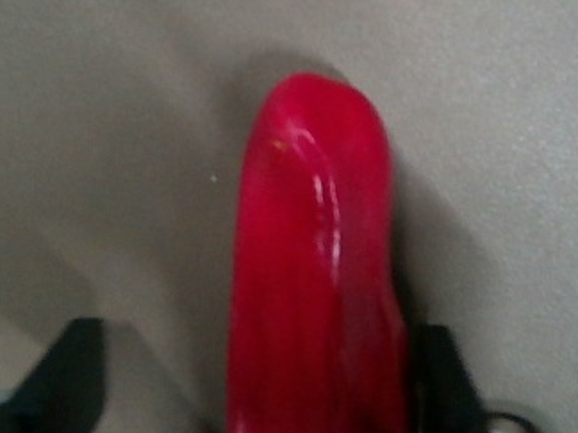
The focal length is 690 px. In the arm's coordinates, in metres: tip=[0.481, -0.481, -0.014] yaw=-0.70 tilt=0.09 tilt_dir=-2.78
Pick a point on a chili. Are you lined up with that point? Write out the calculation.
Chili: at (316, 305)
Spot straight below the gripper: (260, 377)
Offset right in the image: about 0.014 m
Offset up in the image: about 0.036 m
Image right, in the arm's axes = (cos(yaw), sin(yaw)) = (cos(-0.70), sin(-0.70)) = (0.765, -0.644)
Image up, in the arm's axes = (-sin(yaw), cos(yaw)) = (0.644, 0.765)
Move = offset right * image right + offset up * image up = 0.014 * (0.765, -0.644) + 0.036 * (0.644, 0.765) = (0.034, 0.019) m
Target = tip + move = (0.481, -0.481) + (0.034, 0.019) = (0.515, -0.462) m
Length of the move = sqrt(0.034^2 + 0.019^2) = 0.039 m
Lined up (within 0.02 m)? 0.039 >= 0.02, so no
